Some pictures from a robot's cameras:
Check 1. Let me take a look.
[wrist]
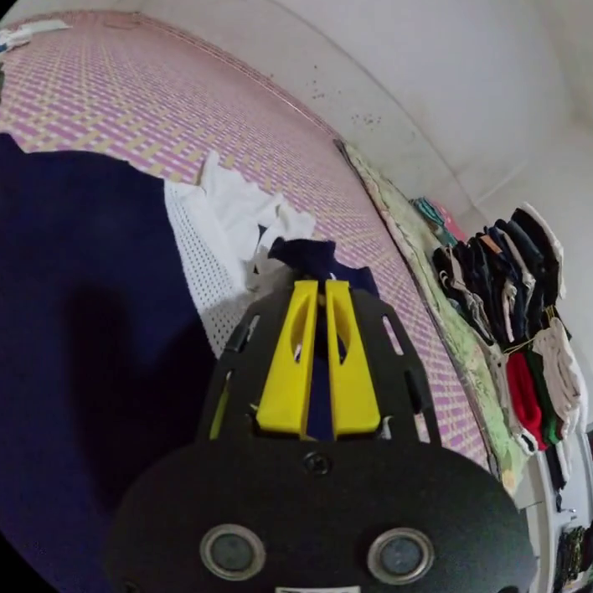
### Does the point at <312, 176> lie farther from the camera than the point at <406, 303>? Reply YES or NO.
YES

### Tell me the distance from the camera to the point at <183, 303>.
7.9 inches

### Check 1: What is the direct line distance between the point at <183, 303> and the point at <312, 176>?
24.3 inches

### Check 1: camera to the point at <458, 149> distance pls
55.9 inches

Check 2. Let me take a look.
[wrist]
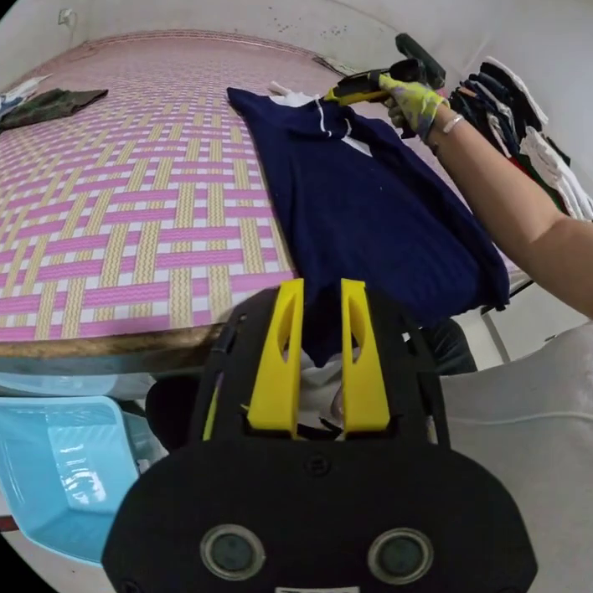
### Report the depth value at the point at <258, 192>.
8.9 inches

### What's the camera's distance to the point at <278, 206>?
8.5 inches

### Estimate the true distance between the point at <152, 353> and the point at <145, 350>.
0.2 inches

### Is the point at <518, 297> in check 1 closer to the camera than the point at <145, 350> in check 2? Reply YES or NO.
NO

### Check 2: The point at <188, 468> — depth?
1.9 inches

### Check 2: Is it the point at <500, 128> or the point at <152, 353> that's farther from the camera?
the point at <500, 128>

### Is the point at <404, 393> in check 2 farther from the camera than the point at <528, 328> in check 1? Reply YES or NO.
NO

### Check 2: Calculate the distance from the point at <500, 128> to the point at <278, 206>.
48.9 inches

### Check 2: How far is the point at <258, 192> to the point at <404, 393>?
8.8 inches

